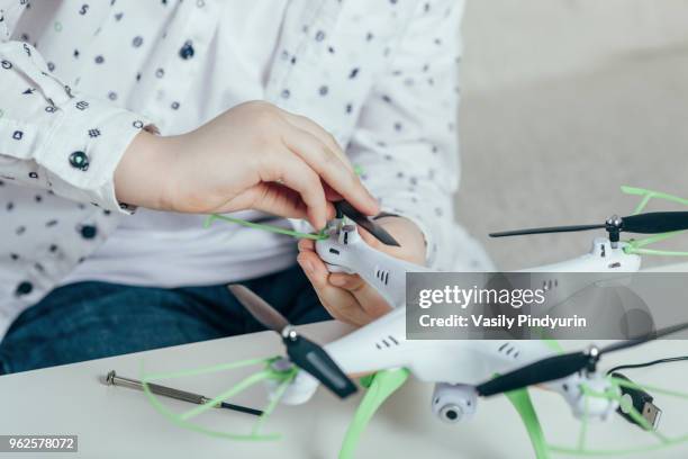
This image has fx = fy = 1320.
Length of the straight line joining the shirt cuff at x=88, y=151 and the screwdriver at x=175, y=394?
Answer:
6.8 in
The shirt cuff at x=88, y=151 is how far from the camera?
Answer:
34.9 in
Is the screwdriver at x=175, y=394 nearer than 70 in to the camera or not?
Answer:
Yes
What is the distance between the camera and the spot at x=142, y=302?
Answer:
44.2 in
